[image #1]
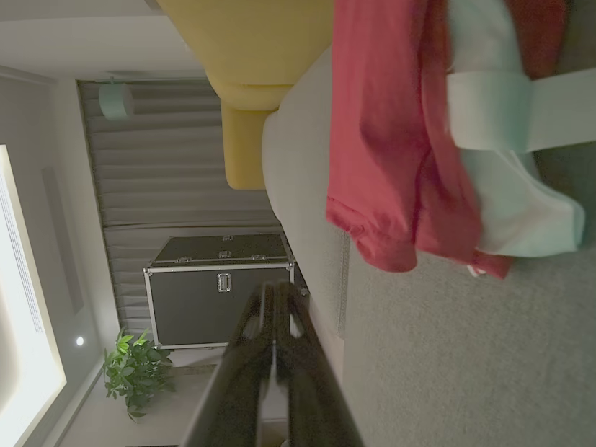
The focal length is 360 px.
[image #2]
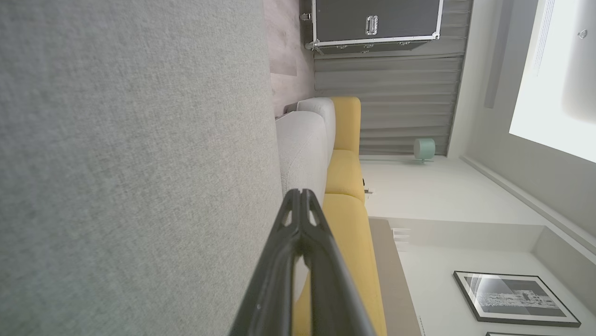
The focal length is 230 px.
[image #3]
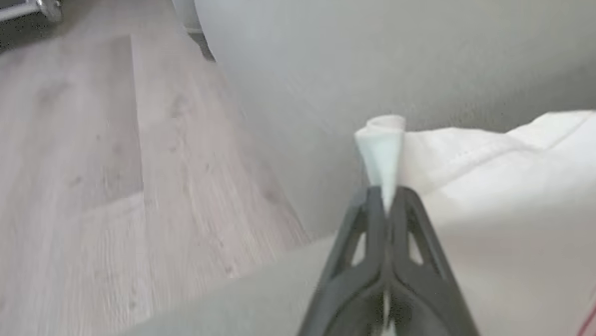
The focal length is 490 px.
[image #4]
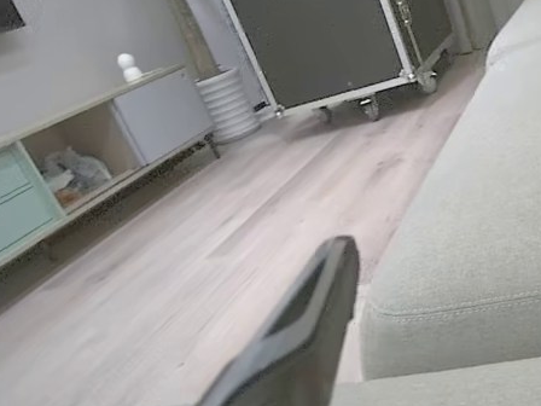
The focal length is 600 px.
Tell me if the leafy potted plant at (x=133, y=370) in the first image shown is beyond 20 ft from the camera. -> no
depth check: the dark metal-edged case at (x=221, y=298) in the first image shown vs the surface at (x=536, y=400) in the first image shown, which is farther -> I think the dark metal-edged case at (x=221, y=298) in the first image shown.
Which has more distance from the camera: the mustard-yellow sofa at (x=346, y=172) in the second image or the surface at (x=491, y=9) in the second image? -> It's the surface at (x=491, y=9) in the second image.
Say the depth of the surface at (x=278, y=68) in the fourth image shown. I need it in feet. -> It's roughly 9.4 ft from the lens.
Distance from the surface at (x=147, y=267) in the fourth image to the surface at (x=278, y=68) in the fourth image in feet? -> They're about 3.8 ft apart.
